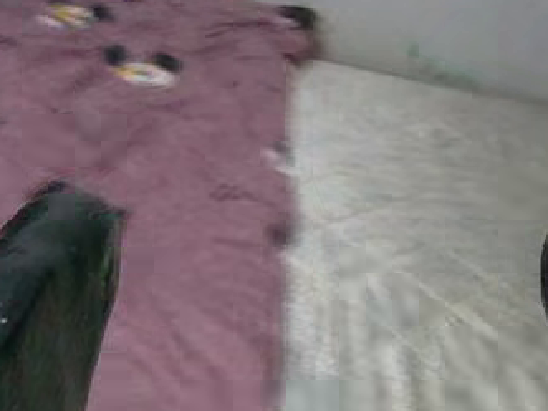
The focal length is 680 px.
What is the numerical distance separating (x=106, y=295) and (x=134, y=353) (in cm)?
51.3

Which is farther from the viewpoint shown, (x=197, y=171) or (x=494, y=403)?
(x=197, y=171)

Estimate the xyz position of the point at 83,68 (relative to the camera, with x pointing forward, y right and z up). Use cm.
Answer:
(107.1, -30.2, 21.7)

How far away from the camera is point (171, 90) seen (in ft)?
3.556

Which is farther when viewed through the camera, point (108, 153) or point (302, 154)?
point (302, 154)

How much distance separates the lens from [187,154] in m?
0.914

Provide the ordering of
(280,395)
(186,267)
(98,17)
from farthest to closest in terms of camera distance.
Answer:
(98,17)
(186,267)
(280,395)

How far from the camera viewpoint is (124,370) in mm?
573

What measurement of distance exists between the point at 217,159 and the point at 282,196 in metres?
0.113

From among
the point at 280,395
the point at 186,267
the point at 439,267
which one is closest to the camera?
the point at 280,395

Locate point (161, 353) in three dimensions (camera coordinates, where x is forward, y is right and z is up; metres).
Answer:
(0.590, -0.098, -0.128)

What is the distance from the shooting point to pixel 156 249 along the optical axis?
730 millimetres

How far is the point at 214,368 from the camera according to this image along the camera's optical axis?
58.0 cm

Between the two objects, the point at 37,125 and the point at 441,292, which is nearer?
the point at 441,292

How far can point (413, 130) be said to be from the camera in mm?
1206

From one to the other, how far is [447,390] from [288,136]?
53.5 cm

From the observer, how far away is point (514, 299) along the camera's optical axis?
807 millimetres

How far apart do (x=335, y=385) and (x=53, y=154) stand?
0.467 metres

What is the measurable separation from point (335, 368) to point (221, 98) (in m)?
0.576

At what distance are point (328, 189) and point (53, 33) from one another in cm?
57.0

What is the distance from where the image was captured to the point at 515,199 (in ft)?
3.419

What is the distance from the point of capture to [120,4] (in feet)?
4.267

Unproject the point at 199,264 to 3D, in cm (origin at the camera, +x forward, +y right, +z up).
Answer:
(71.3, -7.8, -6.1)
